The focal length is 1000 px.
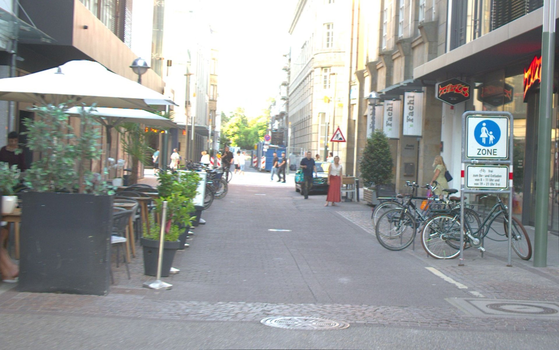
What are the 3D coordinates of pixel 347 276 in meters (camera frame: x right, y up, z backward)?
(0.94, -1.39, -13.38)

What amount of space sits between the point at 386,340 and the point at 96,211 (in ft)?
10.9

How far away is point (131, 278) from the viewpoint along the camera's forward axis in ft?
39.3

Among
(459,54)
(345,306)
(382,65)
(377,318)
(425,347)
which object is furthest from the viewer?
(382,65)

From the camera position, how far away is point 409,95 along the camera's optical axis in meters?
37.2

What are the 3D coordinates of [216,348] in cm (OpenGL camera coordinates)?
(-47, -135, -768)

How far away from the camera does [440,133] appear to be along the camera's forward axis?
1290 inches

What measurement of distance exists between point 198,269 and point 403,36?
30.6 meters

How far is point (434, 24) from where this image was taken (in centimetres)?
3612

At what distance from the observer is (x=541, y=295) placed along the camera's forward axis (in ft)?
38.1

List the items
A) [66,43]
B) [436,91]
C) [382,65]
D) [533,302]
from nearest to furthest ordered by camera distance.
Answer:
[533,302]
[66,43]
[436,91]
[382,65]

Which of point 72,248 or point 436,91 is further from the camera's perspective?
point 436,91

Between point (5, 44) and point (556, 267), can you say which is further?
point (5, 44)

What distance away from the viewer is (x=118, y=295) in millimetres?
10435

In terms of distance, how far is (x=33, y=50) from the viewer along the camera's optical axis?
21905mm

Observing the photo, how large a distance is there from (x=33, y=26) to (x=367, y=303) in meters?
9.54

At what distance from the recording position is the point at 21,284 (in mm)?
10641

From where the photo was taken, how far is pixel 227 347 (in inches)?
308

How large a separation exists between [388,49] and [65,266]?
3856 cm

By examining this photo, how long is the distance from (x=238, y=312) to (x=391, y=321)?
1.46 m

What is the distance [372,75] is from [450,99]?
81.6 ft

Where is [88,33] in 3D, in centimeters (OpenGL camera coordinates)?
(-413, 297, -2174)

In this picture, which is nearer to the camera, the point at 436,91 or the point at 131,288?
the point at 131,288
